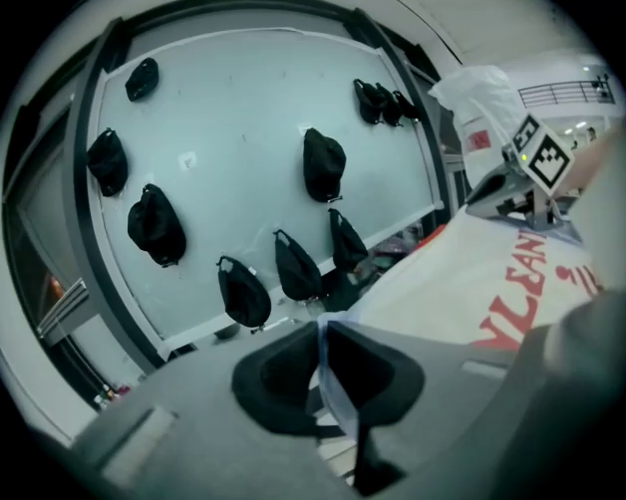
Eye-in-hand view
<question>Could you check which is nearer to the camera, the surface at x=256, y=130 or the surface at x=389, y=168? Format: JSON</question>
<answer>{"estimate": "surface at x=256, y=130"}</answer>
